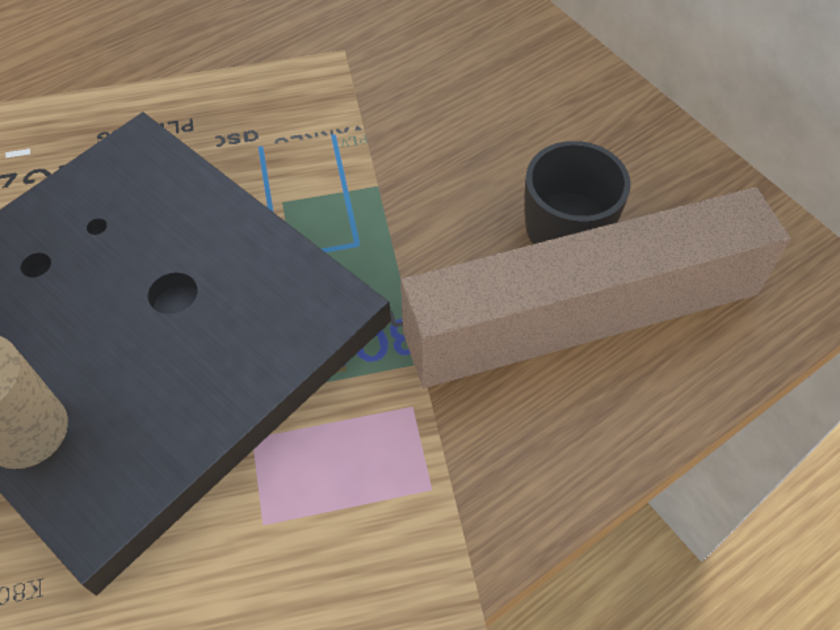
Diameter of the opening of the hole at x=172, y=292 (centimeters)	2.7 centimeters
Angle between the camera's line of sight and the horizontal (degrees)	58°
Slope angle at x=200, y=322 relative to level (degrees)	0°
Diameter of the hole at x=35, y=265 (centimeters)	1.7 centimeters
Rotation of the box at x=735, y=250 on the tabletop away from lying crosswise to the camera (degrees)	17°
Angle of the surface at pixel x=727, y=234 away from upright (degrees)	90°
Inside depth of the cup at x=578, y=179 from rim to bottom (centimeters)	3.9 centimeters
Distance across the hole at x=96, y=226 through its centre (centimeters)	1.2 centimeters
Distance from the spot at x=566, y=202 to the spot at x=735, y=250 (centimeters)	11.6 centimeters
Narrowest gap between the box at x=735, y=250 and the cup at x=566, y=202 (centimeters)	1.3 centimeters
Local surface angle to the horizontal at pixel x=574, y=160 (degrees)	86°
